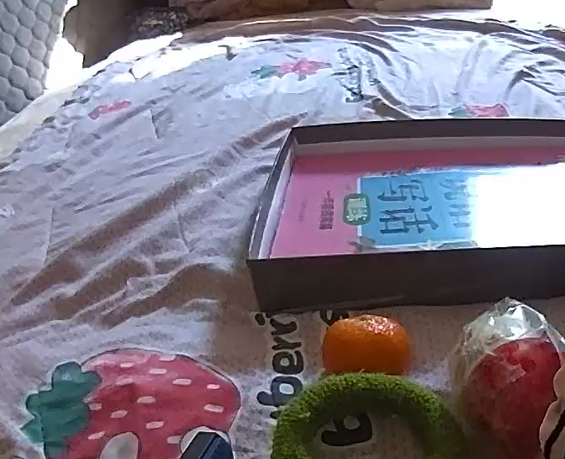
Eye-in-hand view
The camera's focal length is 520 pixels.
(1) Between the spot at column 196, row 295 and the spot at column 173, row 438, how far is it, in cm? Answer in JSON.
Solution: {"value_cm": 11.8}
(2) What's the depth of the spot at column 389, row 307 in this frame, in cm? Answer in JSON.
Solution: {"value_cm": 28.3}
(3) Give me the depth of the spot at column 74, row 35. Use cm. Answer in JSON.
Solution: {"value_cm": 111.0}
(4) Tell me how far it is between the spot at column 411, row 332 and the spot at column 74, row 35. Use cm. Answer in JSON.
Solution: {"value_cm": 115.0}
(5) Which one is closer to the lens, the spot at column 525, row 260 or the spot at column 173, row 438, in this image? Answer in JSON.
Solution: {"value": "spot at column 173, row 438"}
